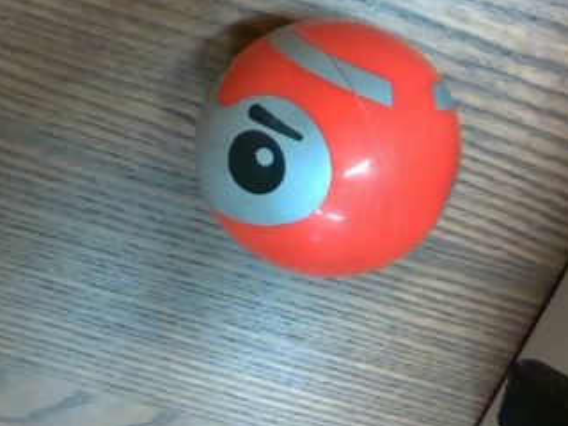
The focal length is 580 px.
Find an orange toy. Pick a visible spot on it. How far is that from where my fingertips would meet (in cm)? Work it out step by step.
Where the fingertips would meet: at (220, 379), depth ≈ 9.5 cm
Orange toy: at (327, 130), depth ≈ 10.7 cm
Forward = object depth − fingertip depth = 10.7 − 9.5 = 1.2 cm
Right of the fingertips ≈ 2.0 cm
Down from the fingertips ≈ -4.2 cm
Distance = √(forward² + right² + down²) = √(1.2² + 2.0² + (-4.2)²) = 4.8 cm
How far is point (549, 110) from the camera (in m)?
0.159
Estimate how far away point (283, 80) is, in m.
0.112
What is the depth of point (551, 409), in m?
0.082
